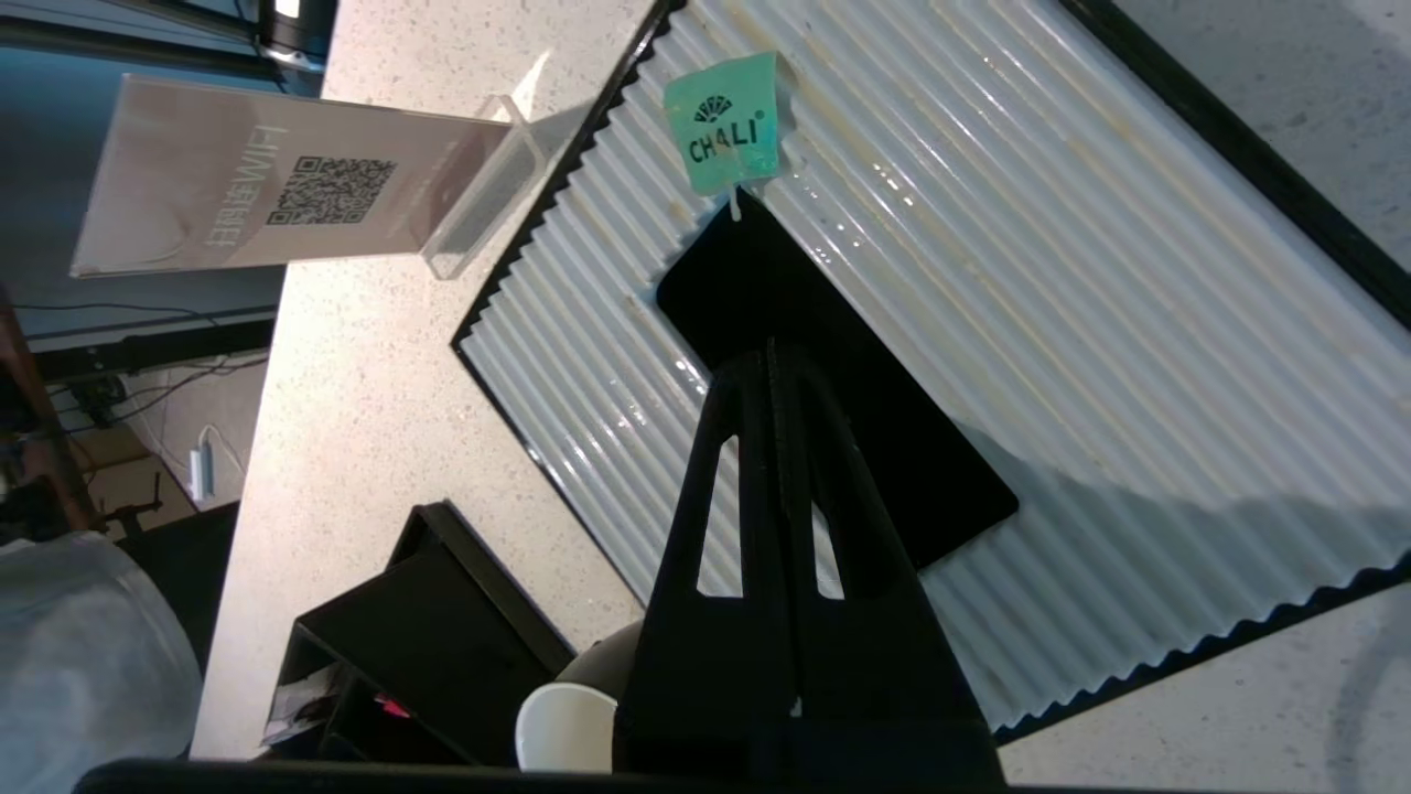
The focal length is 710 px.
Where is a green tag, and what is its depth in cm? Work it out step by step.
Location: (723, 121)
Opposite edges: (717, 63), (756, 180)
Apparent size = sqrt((756 - 717)^2 + (180 - 63)^2) = 123 px
True size ≈ 2.0 cm
Depth = focal length * true size / apparent size = 710 * 2.0 / 123 = 11.5 cm
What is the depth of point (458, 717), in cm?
35.6
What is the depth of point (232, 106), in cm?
23.2
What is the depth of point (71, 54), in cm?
111.8
